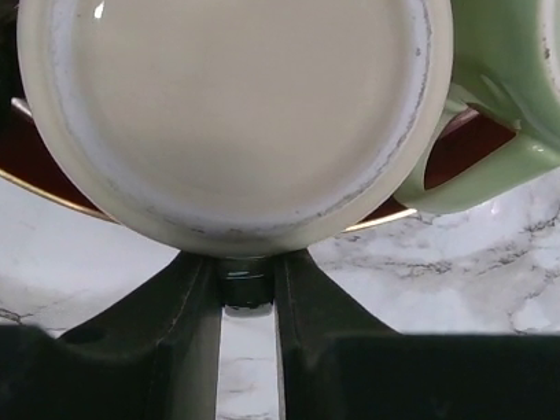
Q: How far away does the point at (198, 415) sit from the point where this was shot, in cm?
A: The point at (198, 415) sits 9.3 cm from the camera.
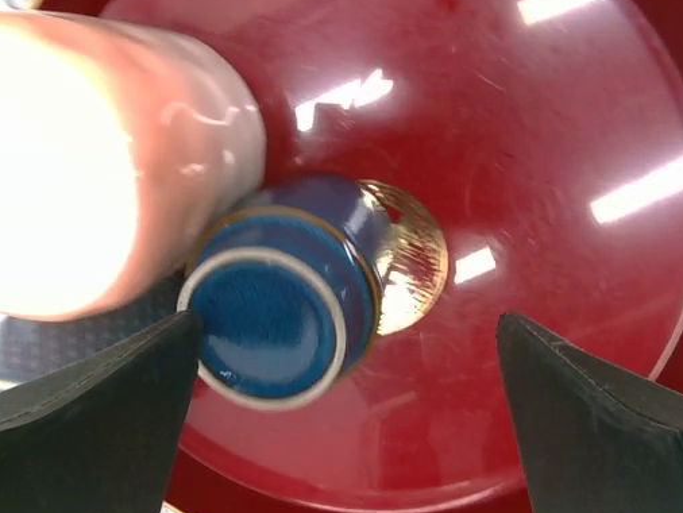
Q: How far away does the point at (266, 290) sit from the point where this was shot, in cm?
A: The point at (266, 290) sits 14.2 cm from the camera.
